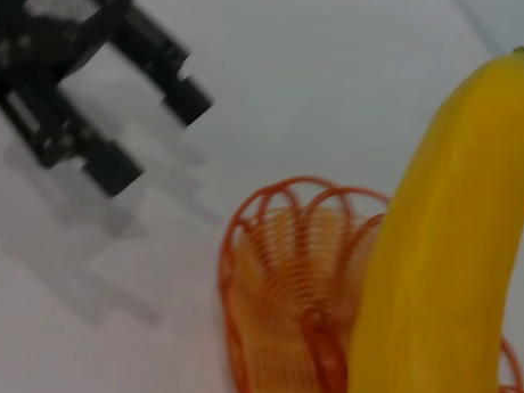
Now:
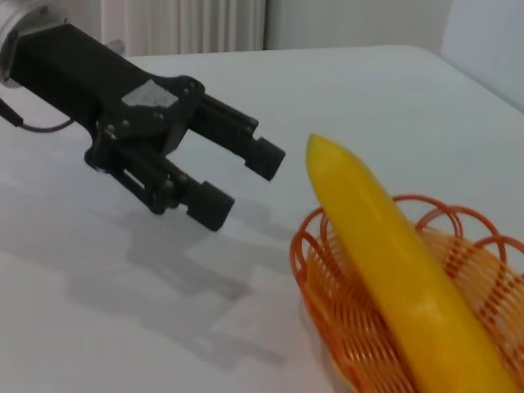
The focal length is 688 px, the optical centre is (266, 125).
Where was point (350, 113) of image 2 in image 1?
[305, 21]
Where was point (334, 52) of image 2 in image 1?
out of view
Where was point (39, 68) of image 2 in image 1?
out of view
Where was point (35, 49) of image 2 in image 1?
out of view
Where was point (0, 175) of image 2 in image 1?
out of view
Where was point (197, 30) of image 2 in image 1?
out of view
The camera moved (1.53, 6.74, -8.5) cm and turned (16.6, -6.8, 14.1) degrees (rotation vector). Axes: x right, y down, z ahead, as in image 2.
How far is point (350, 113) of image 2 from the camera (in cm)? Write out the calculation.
Same point in image 1: (305, 21)
Lens distortion: small
Corrected for the turn = (305, 21) rotated by (-16.6, 6.8, -14.1) degrees = (385, 203)
Shift in y = 203 - 113 = 90 px
Pixels from centre = 203 - 125 = 78 px
Depth = (focal length · move down - pixels from centre · move ahead) / shift = (688 · 6.74 - 78 · (-8.5)) / 90 = (4637.12 - (-663)) / 90 = 5300.12 / 90 = 58.9 cm
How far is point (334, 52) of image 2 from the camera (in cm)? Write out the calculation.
Same point in image 1: out of view, so can't triangulate
Estimated depth ≈ 72.3 cm
